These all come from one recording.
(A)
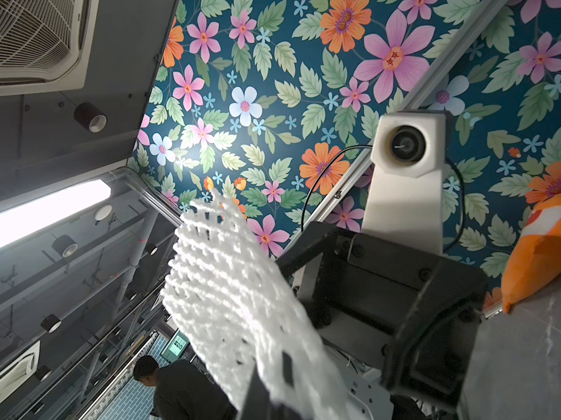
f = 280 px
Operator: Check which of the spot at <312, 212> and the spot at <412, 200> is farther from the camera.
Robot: spot at <312, 212>
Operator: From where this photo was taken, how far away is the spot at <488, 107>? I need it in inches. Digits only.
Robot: 21.2
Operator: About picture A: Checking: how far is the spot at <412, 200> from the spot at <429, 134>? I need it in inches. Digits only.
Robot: 1.5
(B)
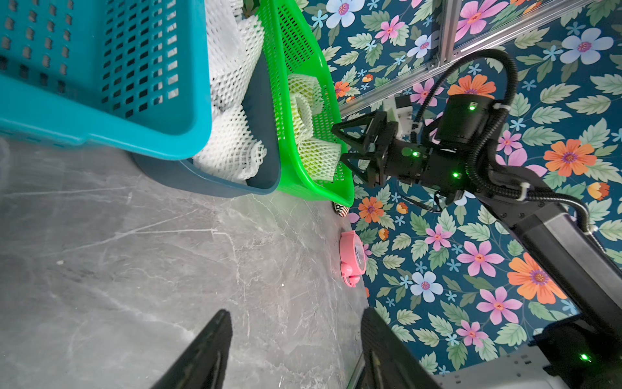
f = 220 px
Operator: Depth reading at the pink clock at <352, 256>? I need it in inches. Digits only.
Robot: 22.5
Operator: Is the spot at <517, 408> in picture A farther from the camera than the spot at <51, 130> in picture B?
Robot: yep
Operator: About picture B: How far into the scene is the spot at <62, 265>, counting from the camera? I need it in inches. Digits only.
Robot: 5.7
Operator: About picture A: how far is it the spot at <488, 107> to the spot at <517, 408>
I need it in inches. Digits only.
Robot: 18.6
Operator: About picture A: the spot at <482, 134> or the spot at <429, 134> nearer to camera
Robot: spot at <429, 134>
